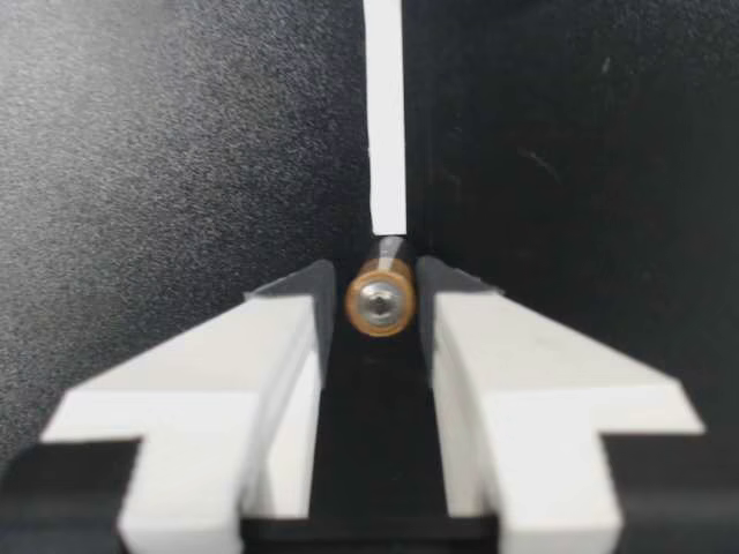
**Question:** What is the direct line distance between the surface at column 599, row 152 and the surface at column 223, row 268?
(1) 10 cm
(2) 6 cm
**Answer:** 1

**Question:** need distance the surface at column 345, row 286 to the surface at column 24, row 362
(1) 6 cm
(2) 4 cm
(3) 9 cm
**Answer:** 3

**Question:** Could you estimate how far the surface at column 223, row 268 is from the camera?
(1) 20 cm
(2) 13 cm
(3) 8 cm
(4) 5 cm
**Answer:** 1

